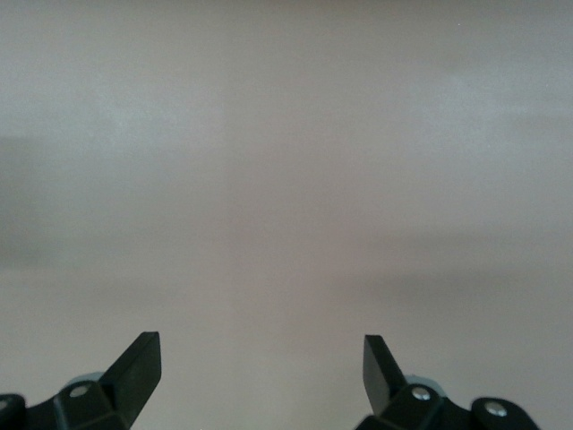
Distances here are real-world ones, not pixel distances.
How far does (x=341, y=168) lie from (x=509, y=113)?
0.931ft

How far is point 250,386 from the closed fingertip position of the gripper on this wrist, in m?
0.52

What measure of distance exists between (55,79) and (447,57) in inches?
24.31

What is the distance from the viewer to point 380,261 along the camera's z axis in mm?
584

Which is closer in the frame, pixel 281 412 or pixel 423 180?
pixel 423 180

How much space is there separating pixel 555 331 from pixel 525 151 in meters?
0.32

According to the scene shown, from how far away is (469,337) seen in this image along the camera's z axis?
60.3 centimetres

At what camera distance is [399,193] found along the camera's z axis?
0.57 m

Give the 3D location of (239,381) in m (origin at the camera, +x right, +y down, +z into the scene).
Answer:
(-0.088, 0.293, 0.613)

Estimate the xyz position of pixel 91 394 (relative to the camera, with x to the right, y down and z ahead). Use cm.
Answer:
(-6.1, 5.5, 10.6)

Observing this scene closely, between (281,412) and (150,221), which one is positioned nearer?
(150,221)

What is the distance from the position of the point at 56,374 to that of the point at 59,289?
158 mm

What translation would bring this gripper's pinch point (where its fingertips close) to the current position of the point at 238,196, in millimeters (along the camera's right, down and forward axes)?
(-71, -92, 405)

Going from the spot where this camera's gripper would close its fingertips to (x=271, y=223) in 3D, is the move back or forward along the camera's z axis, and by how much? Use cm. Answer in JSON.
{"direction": "forward", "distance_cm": 41.1}

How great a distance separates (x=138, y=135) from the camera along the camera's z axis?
55.5cm

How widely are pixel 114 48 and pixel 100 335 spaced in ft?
1.57

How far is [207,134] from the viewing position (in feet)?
1.82

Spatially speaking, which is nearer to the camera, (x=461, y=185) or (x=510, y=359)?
(x=461, y=185)

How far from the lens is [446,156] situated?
22.05 inches

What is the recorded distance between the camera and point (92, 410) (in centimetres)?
9.9

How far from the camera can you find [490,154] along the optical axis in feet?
1.84

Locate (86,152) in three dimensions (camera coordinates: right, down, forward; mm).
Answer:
(-329, -103, 558)

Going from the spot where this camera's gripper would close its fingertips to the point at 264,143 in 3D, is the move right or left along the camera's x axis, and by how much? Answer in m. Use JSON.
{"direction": "left", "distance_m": 0.028}

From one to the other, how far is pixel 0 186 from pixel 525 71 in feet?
2.85

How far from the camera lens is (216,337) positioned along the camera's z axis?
602mm
